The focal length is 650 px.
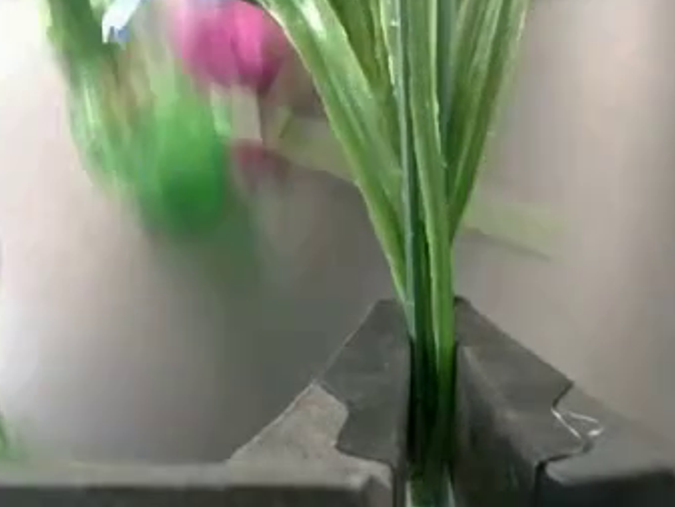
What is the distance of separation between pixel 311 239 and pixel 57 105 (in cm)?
24.0

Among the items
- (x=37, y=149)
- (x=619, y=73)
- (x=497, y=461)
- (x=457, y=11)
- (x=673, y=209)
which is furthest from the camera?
(x=37, y=149)

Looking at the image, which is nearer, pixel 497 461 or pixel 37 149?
pixel 497 461

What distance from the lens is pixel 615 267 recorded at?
0.973 ft

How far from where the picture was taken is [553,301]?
293mm

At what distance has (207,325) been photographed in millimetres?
325

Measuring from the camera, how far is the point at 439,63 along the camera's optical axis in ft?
0.320

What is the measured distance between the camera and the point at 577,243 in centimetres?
30.7

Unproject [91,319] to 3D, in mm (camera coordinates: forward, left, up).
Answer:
(342, 127, -34)

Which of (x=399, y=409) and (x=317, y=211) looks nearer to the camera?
(x=399, y=409)

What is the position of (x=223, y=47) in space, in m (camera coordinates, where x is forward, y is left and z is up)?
(0.396, 0.070, 0.127)

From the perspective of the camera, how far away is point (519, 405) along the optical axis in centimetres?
6.9

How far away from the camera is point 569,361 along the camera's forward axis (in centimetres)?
27.6

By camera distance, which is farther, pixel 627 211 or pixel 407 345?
pixel 627 211

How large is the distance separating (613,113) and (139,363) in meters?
0.282

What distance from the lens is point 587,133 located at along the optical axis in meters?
0.344

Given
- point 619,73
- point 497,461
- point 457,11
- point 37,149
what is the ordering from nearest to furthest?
point 497,461, point 457,11, point 619,73, point 37,149

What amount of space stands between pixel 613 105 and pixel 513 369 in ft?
1.046

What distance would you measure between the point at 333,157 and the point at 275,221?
5.3 cm

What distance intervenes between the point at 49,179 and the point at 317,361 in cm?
22.9

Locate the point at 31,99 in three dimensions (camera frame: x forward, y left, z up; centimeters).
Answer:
(47.0, 22.1, 11.2)

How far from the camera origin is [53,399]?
0.319 metres

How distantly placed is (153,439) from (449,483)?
22.8 cm
